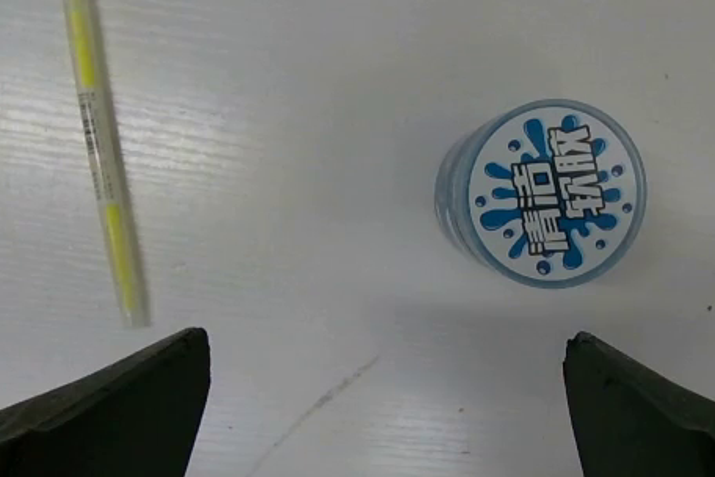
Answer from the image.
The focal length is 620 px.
How far sideways must you move the gripper to be aligned with the yellow pen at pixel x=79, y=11?
Left: 12.9 cm.

how far do I still have to push forward to be even with the yellow pen
Approx. 15.5 cm.

